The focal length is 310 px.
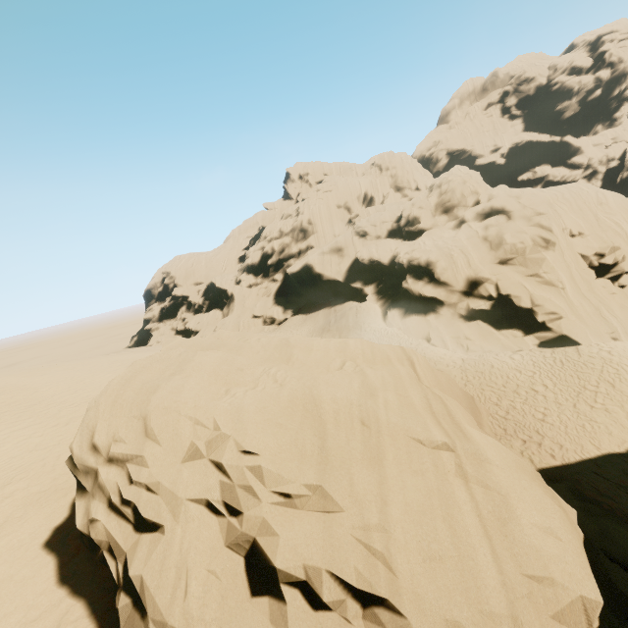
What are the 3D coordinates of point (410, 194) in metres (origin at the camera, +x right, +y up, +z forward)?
(15.14, 18.68, 49.19)

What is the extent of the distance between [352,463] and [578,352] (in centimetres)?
1551

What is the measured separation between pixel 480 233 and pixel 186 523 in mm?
25511

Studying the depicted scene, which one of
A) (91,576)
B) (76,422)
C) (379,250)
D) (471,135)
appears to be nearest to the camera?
(91,576)

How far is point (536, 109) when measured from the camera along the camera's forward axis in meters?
61.7

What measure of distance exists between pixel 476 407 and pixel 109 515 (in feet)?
30.3

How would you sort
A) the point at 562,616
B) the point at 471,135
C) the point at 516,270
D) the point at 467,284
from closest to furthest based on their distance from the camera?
the point at 562,616 → the point at 516,270 → the point at 467,284 → the point at 471,135

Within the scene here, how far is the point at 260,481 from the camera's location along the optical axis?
181 inches

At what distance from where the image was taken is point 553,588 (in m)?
3.82

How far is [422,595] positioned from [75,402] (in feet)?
52.5

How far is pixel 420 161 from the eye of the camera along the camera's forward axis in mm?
68750

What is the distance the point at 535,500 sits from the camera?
14.9ft

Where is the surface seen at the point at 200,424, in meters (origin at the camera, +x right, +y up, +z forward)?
(-1.92, -1.87, 5.32)

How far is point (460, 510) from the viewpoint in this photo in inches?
176

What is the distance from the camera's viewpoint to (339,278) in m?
34.8

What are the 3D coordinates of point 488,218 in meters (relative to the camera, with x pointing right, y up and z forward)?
(13.49, 7.41, 24.33)

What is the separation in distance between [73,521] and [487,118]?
276 ft

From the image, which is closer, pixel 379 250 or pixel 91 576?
pixel 91 576

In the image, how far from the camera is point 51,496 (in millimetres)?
8414

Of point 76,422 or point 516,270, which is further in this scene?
point 516,270

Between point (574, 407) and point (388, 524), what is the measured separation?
12010 millimetres

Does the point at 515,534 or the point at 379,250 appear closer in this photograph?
the point at 515,534

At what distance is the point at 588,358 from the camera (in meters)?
14.3
